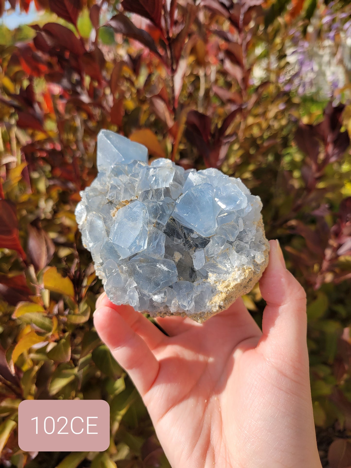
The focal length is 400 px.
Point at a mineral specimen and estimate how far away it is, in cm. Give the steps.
Position in the image: (169, 232)
Edges: (92, 183), (253, 284)
Apparent size = sqrt((253 - 92)^2 + (284 - 183)^2) = 190 px
Actual size: about 8.6 cm
Distance from the camera = focal length * actual size / apparent size = 400 * 8.6 / 190 = 18.1 cm
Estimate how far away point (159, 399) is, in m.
0.21
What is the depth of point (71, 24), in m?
0.22
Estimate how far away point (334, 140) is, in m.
0.26
